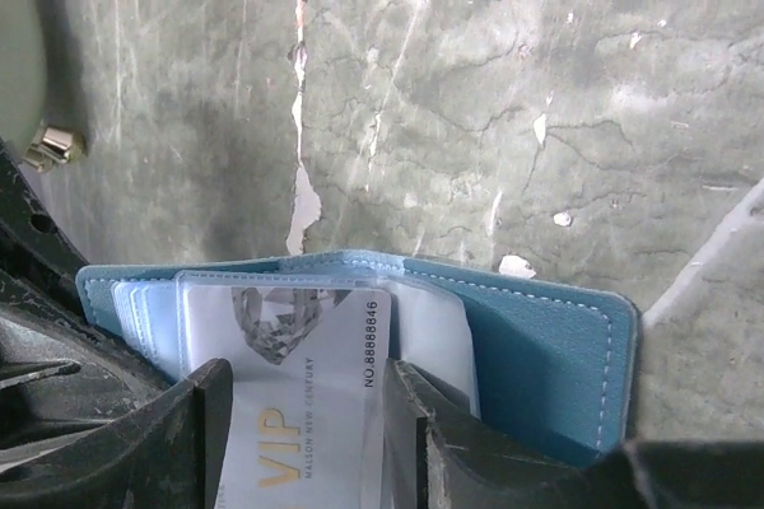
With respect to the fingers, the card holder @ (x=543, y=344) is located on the right.
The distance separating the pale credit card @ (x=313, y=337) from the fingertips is 1.1 cm.
